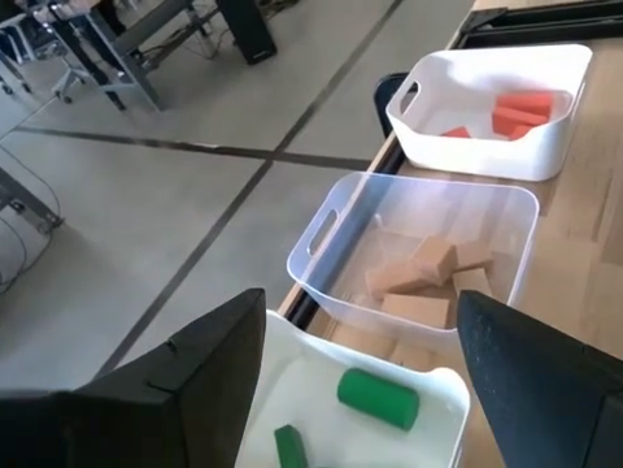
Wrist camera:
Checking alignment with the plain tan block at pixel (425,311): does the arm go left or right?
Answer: right
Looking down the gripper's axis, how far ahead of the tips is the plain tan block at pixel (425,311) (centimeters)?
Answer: 24.1
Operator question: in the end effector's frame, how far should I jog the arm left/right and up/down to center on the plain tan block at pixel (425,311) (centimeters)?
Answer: right by 7.4; down by 13.8
